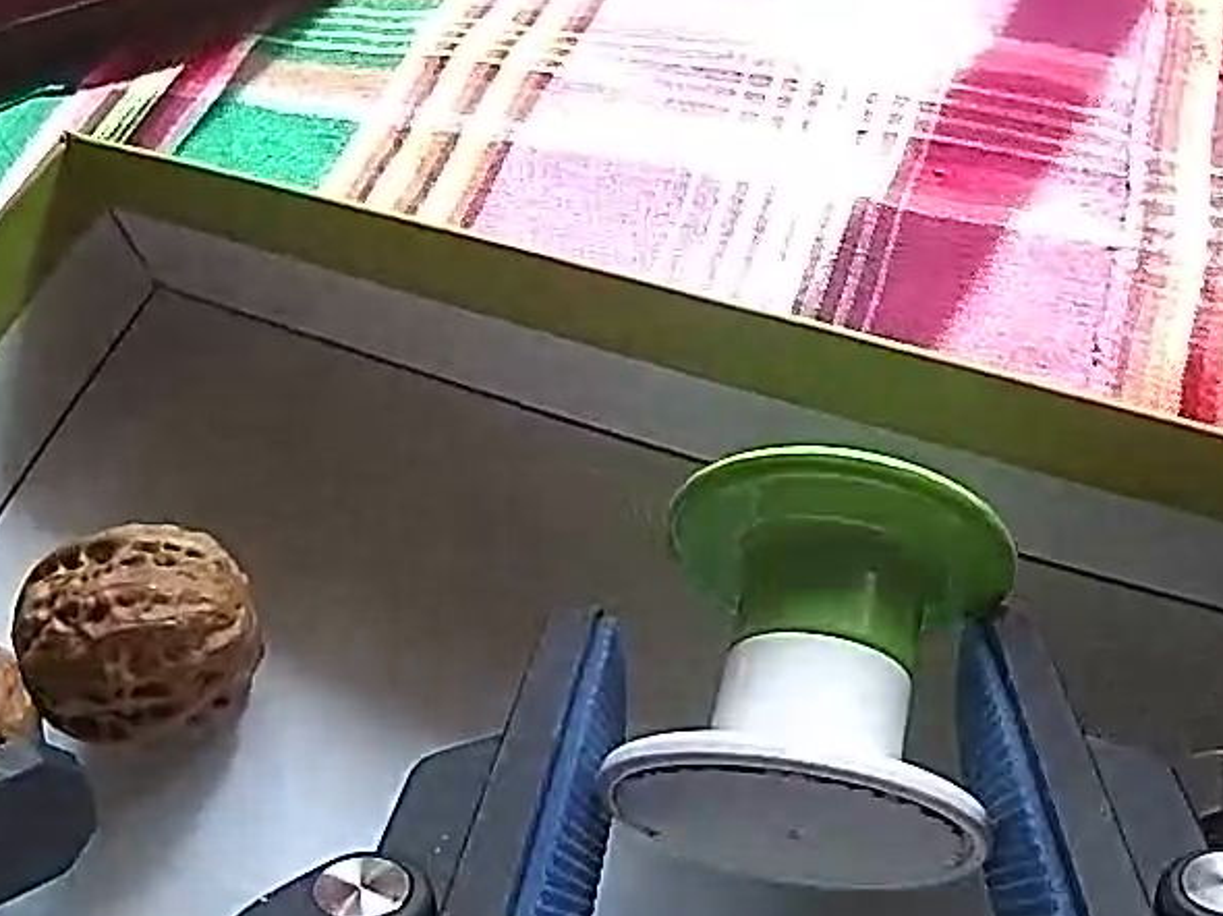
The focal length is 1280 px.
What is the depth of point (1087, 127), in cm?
19.6
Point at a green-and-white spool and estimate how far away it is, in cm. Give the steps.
Position in the image: (838, 558)
Edges: (784, 879), (860, 452)
Size in pixels = √((860 - 784)² + (879 - 452)²) = 434 px
Actual size ≈ 3.8 cm
Depth = focal length · actual size / size in pixels = 1280 · 3.8 / 434 = 11.2 cm
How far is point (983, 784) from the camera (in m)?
0.102
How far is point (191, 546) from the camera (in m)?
0.138
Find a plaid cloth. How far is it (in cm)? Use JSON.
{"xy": [1045, 15], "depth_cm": 21.3}
